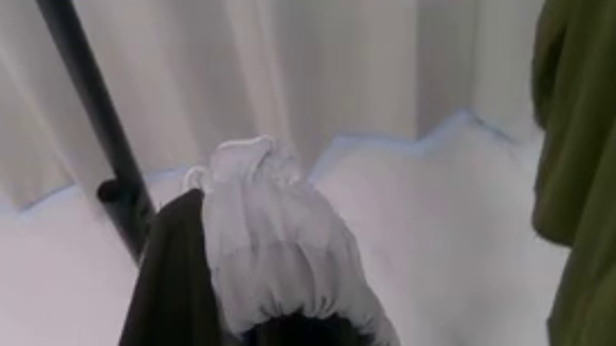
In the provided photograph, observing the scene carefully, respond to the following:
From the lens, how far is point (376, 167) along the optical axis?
1.483 m

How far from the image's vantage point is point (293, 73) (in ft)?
4.166

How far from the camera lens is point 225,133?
4.617 feet

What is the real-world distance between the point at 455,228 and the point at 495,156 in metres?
0.179

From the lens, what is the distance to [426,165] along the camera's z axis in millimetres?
1478

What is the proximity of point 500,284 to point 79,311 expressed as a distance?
0.748 metres

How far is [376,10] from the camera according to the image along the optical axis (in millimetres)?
1232

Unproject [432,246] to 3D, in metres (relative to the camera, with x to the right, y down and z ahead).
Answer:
(0.208, 0.132, 1.365)

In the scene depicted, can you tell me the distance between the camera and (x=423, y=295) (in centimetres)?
130.6

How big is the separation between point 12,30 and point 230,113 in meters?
0.436

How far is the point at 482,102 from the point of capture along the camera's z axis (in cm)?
146.5

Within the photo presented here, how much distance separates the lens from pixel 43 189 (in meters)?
1.464

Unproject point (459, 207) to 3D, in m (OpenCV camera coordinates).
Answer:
(0.260, 0.066, 1.410)

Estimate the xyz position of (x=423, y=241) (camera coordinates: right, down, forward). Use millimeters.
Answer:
(193, 125, 1372)

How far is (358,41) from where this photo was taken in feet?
4.248

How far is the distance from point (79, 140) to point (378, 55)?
0.555m

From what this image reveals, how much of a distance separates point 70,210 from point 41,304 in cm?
22.3

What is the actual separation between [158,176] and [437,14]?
2.004ft
